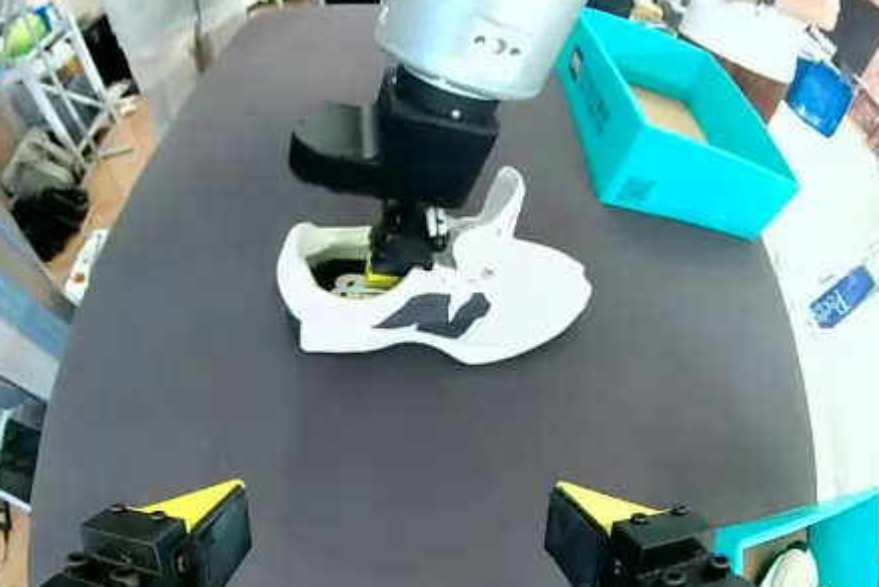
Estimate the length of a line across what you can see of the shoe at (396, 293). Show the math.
Real size: about 24.6 cm
Opposite edges: (297, 321), (554, 250)
Size in pixels = sqrt((554 - 297)^2 + (321 - 250)^2) = 267 px
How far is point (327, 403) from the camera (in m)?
0.377
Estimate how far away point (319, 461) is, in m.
0.356
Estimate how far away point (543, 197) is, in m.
0.487
